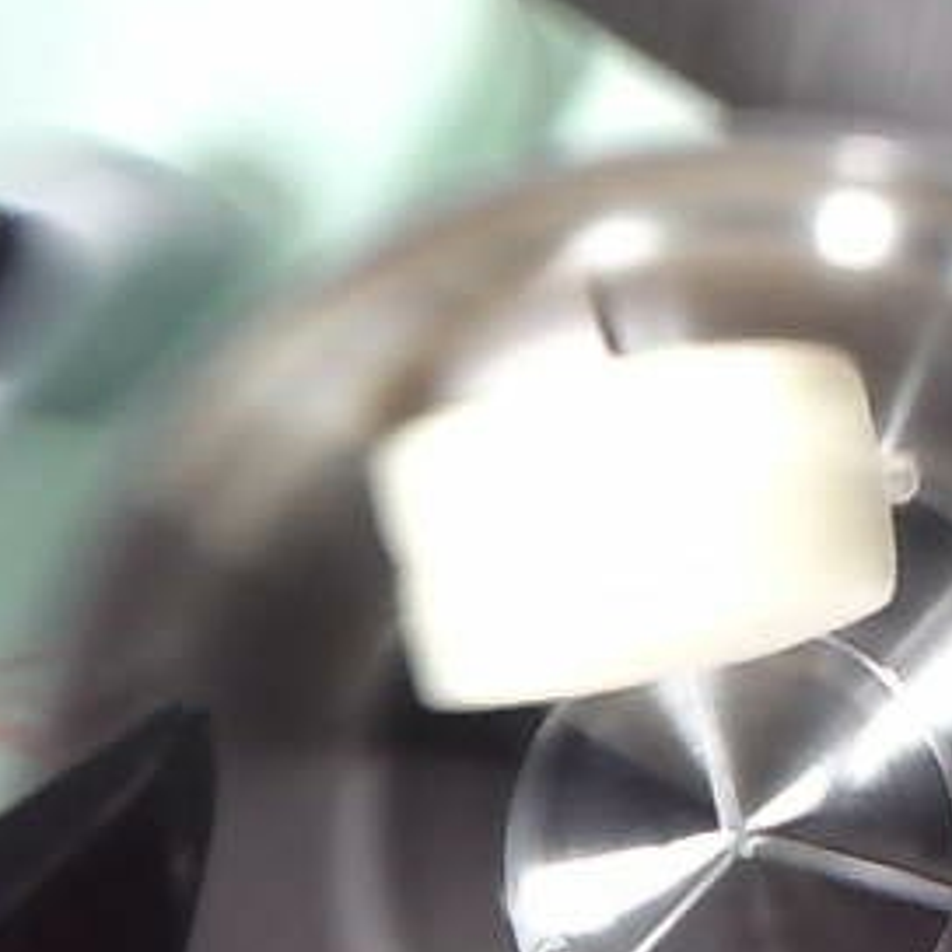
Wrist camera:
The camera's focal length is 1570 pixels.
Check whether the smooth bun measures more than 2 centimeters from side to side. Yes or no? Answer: Yes.
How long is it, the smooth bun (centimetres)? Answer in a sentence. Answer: The real-world length of the smooth bun comes to approximately 5.6 centimeters.
